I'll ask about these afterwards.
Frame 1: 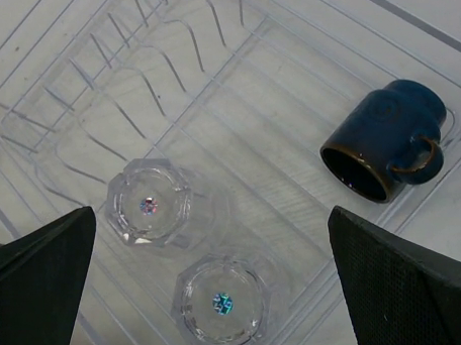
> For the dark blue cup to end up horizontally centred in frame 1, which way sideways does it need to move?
Left.
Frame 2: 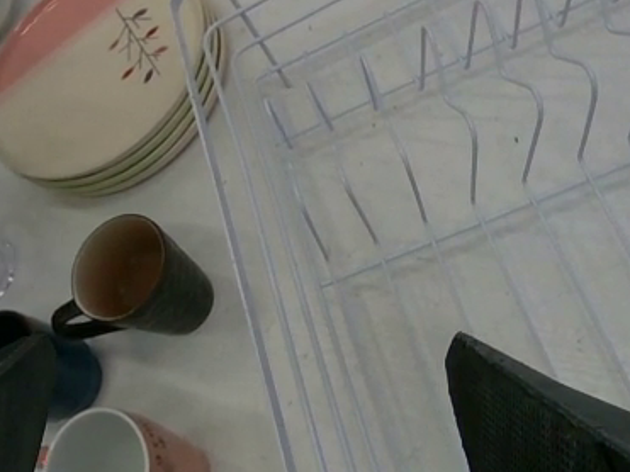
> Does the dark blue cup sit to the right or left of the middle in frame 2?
Left.
